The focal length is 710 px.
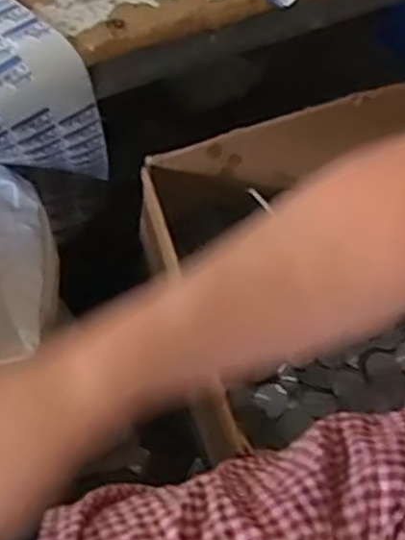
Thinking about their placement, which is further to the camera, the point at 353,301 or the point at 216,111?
the point at 216,111

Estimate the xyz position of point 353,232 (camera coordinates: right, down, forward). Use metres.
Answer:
(0.069, -0.018, 0.327)

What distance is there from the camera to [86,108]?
541 millimetres

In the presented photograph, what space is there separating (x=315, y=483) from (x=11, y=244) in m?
0.346

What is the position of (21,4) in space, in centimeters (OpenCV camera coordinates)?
(-13.8, -20.2, 52.1)

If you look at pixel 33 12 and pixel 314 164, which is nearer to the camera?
pixel 33 12

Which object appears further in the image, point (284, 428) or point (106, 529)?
point (284, 428)

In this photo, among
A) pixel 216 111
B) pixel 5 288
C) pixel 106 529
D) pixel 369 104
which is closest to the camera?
pixel 106 529

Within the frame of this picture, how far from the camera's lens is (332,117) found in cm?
69.9

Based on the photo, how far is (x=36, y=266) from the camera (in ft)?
2.067

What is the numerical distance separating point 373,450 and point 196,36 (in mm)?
329

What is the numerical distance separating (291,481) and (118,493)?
0.114 m

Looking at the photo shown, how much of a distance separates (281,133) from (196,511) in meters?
0.388

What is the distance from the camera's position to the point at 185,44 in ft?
1.805

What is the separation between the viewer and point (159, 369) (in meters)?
0.296

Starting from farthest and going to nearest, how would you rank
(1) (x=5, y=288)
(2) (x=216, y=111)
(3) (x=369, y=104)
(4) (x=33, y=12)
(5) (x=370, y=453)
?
1. (2) (x=216, y=111)
2. (3) (x=369, y=104)
3. (1) (x=5, y=288)
4. (4) (x=33, y=12)
5. (5) (x=370, y=453)

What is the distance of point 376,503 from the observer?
43.4cm

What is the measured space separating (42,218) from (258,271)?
399mm

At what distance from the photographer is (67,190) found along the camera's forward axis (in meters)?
0.784

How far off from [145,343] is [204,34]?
339 millimetres

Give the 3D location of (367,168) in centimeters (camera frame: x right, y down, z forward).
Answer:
(7.7, -4.8, 33.5)

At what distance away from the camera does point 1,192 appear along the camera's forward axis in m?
0.664

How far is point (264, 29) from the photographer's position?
58.2 cm
